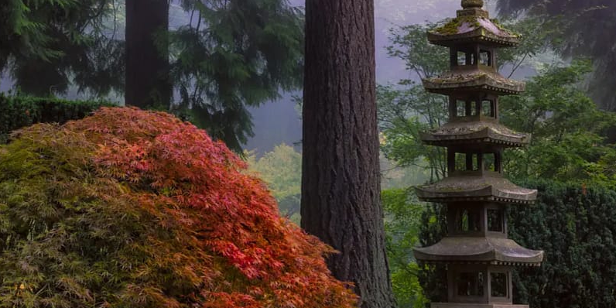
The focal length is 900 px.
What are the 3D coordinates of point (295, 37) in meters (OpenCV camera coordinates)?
(-0.21, -1.87, 14.40)

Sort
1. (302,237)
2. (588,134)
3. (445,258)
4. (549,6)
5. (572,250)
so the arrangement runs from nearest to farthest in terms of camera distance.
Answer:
(302,237) < (445,258) < (572,250) < (588,134) < (549,6)

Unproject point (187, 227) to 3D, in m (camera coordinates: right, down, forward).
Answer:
(-0.73, 0.44, 5.40)

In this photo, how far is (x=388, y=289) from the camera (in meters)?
9.06

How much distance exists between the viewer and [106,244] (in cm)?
532

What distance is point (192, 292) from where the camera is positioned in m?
5.37

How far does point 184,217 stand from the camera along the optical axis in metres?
5.35

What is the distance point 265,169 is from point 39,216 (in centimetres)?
2743

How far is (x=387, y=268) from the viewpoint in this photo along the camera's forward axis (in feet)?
29.8

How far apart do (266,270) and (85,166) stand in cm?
132

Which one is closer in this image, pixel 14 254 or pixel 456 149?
pixel 14 254

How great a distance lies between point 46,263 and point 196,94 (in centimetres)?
920

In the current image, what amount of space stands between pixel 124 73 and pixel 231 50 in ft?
6.48

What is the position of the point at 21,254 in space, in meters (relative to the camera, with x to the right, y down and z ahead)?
(-1.65, 0.58, 5.10)

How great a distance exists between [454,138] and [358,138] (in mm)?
1320

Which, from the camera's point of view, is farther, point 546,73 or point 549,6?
point 549,6

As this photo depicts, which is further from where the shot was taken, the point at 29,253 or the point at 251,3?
the point at 251,3

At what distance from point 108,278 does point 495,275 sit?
6242 millimetres

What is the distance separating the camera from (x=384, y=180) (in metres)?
33.5

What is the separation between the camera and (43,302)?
4.93m

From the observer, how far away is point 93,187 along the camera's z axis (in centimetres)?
536

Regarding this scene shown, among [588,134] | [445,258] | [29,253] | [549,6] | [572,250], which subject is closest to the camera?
[29,253]

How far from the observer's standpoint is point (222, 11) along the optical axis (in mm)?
14134
